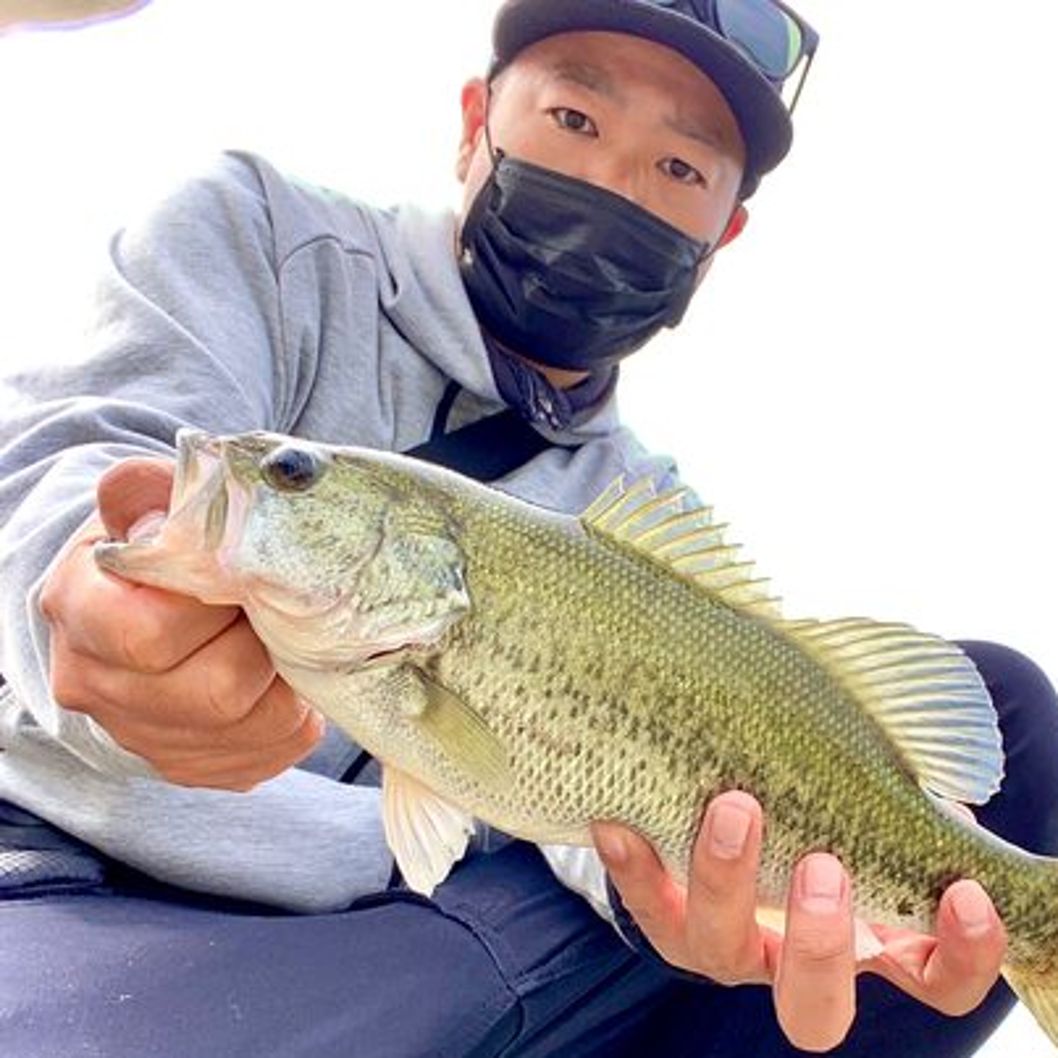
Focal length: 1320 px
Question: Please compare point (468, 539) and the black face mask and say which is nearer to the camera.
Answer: point (468, 539)

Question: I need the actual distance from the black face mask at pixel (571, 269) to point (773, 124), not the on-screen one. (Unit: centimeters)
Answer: 16.1

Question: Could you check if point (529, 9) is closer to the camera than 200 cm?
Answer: Yes

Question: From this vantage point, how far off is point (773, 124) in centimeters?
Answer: 76.8

